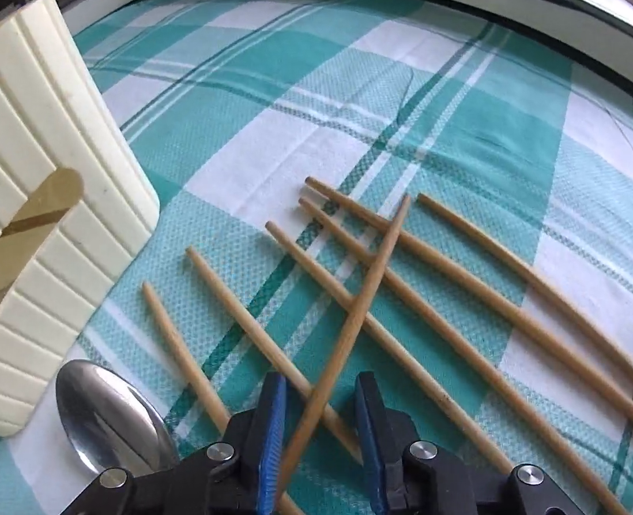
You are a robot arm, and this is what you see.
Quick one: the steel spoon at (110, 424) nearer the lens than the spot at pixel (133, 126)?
Yes
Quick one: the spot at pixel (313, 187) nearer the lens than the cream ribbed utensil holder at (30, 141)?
No
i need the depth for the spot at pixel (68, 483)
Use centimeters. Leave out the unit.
10.3
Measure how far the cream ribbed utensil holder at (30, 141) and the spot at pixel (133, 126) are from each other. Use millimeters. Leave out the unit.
150
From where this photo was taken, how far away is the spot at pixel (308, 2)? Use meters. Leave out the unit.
0.322
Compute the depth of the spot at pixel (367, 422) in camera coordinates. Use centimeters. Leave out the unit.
9.0
